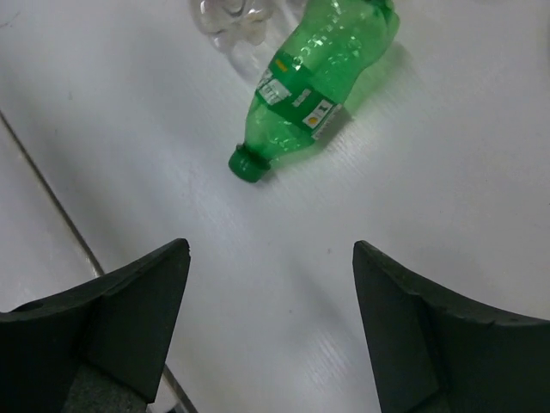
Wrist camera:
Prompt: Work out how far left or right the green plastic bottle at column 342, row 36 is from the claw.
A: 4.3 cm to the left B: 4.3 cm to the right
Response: B: 4.3 cm to the right

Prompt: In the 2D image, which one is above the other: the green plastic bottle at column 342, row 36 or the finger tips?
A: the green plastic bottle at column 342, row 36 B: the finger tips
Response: A: the green plastic bottle at column 342, row 36

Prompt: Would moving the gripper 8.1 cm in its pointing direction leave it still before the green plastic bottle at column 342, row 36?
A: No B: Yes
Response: B: Yes

